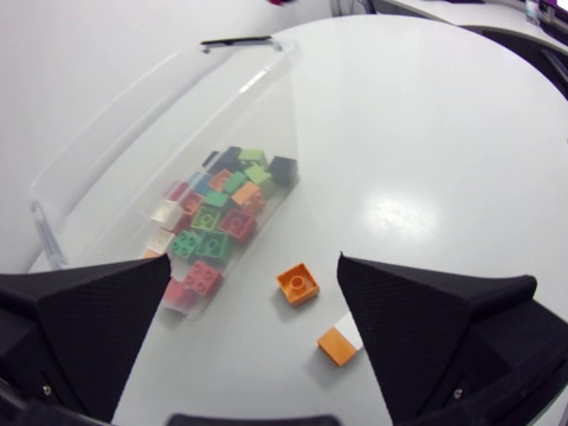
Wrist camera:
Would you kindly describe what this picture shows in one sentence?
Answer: A gripper's two dark jaws reach over a white table with a few loose toy bricks and a clear plastic bin holding many colourful ones.
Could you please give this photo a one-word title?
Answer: Bricks
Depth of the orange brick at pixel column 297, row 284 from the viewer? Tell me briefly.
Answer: I'd say 26.3 cm.
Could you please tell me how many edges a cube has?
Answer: Twelve edges.
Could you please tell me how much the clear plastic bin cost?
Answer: Can't tell from the photo.
